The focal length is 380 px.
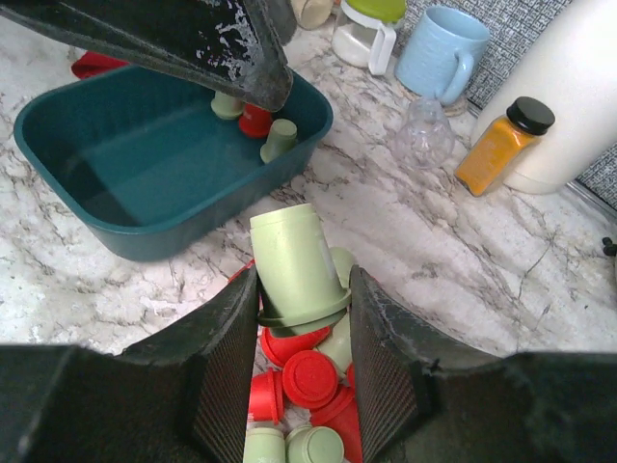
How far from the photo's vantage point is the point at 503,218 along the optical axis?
42.6 centimetres

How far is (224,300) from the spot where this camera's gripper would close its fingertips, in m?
0.047

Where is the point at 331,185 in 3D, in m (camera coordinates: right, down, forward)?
(0.021, -0.050, 0.396)

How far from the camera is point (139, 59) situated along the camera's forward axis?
113mm

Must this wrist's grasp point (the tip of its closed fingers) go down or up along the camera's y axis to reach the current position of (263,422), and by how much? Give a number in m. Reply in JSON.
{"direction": "down", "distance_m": 0.110}

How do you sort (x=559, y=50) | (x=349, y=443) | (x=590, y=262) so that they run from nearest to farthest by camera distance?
(x=349, y=443), (x=559, y=50), (x=590, y=262)

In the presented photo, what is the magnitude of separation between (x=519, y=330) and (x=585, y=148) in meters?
0.207

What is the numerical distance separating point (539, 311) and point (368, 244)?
0.589ft

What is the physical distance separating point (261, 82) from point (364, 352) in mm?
91

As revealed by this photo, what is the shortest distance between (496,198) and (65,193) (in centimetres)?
42.7

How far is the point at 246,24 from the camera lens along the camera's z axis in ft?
0.370

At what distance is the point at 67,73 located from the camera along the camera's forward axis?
0.401 m

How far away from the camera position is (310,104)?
378mm

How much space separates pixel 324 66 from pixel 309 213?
1.435ft

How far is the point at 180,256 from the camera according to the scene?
0.315 meters

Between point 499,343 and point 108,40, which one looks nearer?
point 108,40

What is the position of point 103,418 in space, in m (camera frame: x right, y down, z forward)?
(-0.022, 0.020, 0.040)

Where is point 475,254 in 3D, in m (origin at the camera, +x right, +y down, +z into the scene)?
(0.170, 0.021, 0.388)

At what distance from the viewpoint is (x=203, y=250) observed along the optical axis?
12.74 inches

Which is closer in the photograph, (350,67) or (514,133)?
(514,133)

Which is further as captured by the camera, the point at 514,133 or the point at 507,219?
the point at 507,219

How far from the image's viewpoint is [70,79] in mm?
398

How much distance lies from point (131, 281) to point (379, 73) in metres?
0.404

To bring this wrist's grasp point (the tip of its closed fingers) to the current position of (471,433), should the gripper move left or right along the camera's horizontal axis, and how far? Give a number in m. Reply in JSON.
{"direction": "right", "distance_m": 0.024}

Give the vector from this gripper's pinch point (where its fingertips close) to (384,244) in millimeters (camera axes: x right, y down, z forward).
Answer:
(77, -7, 220)

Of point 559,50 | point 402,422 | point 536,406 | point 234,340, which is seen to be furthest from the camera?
point 559,50

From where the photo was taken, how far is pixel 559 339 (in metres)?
0.353
